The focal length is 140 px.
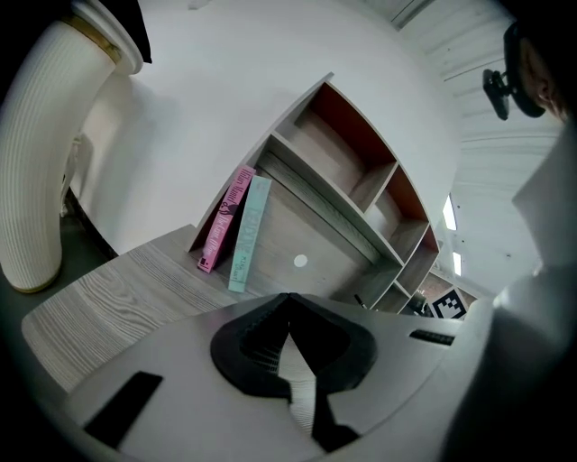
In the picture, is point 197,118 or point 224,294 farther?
point 197,118

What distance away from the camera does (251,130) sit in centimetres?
35.5

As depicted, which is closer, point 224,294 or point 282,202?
point 224,294

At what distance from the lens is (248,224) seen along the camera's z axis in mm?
251

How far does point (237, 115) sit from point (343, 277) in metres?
0.705

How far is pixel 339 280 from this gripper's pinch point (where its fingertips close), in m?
0.494

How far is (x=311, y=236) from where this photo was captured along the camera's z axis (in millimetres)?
460

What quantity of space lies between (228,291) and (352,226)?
17.18 inches

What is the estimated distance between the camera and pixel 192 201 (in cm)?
37.3

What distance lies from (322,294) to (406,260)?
14.17 inches

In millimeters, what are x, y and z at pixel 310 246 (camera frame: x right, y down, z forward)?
(83, 64, 468)

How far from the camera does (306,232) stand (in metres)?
0.453

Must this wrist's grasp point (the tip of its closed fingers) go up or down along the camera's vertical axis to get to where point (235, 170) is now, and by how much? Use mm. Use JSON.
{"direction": "up", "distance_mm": 173}

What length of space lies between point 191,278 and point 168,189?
32.3cm

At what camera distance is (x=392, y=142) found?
427mm

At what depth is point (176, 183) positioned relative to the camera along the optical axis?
1.153 feet

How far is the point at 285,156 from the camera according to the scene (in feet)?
1.075

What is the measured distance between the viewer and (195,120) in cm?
31.6

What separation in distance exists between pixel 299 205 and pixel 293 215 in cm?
3.8

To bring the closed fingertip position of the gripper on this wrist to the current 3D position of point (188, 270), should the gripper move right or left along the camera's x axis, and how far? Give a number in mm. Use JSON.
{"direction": "left", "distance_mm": 209}

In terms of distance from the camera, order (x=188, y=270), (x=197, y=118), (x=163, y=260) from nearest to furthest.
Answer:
1. (x=163, y=260)
2. (x=188, y=270)
3. (x=197, y=118)

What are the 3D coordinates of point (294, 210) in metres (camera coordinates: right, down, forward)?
(0.024, -0.057, 0.429)

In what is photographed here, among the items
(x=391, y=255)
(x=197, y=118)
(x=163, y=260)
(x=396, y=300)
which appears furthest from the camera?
(x=396, y=300)

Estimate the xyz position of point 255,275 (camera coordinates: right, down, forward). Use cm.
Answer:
(-9.8, 14.8, 40.7)

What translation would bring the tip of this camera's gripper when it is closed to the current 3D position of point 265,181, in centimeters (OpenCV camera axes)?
(-4.7, -13.9, 12.9)

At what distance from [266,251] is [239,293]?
0.180m

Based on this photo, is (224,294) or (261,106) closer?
(224,294)
